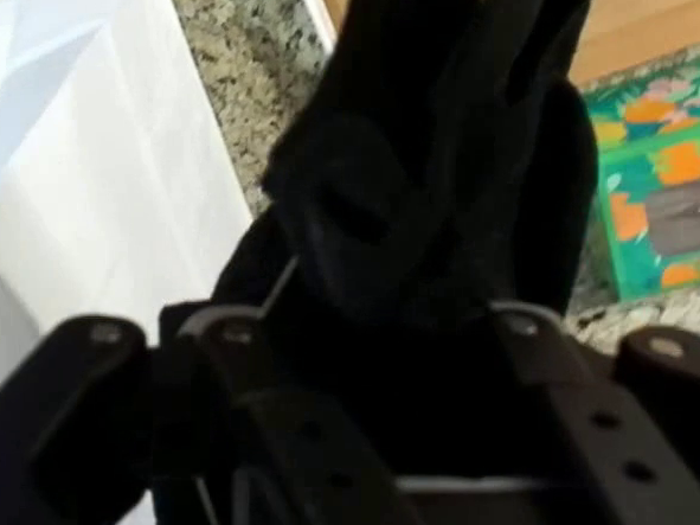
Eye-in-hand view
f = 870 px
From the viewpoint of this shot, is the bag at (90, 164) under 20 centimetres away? no
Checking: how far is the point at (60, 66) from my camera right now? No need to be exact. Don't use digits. forty-one centimetres
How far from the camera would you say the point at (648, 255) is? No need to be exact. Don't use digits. sixty-two centimetres
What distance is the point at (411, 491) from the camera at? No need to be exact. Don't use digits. ten centimetres
